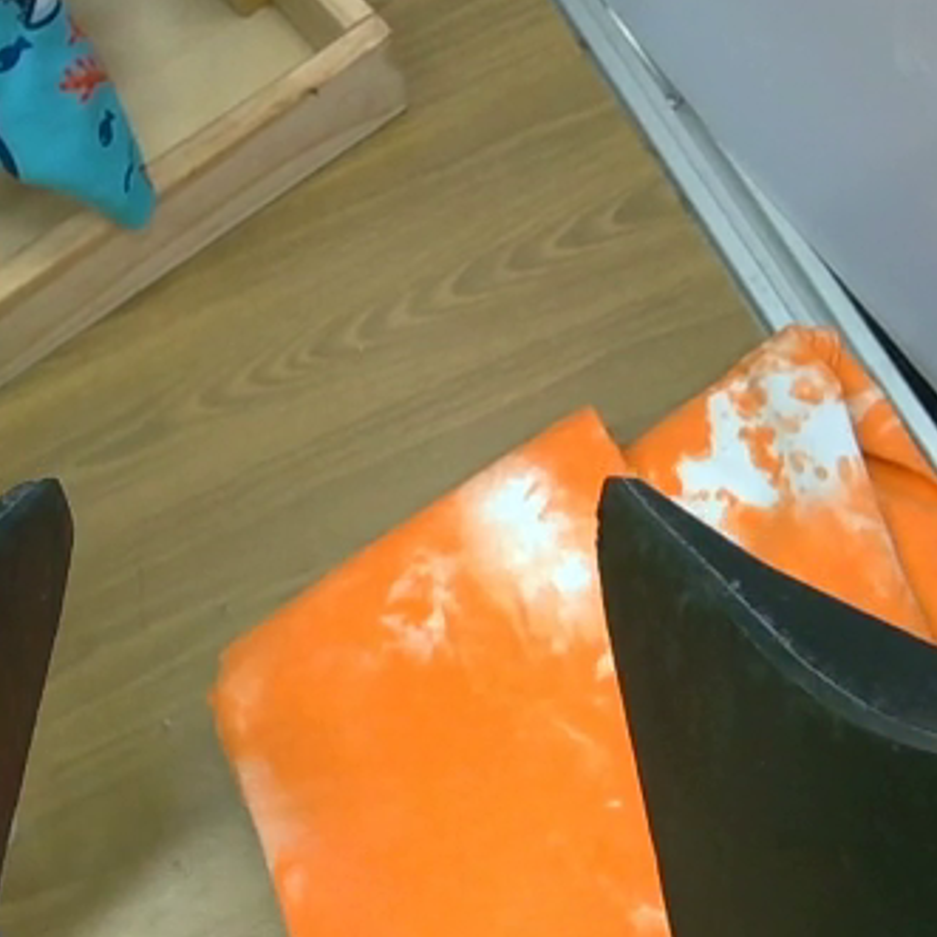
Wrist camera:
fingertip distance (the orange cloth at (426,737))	24.9 cm
